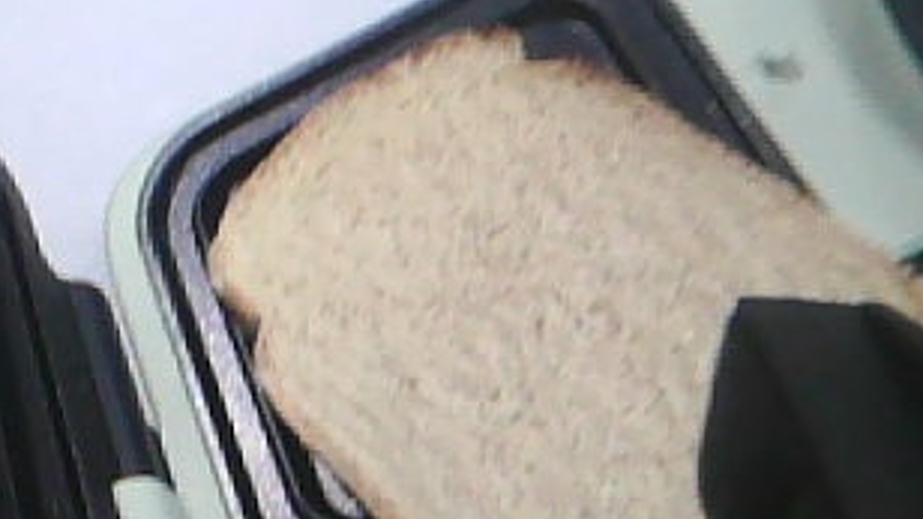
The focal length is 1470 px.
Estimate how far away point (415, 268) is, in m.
0.310
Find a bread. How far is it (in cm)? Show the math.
Pixel: (492, 262)
Edge pixels: (372, 512), (683, 123)
Apparent size = sqrt((683 - 372)^2 + (512 - 123)^2) = 498 px
Physical size: about 10.1 cm
Distance from the camera = focal length * physical size / apparent size = 1470 * 10.1 / 498 = 29.8 cm
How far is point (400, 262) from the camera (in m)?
0.312
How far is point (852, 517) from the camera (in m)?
0.084
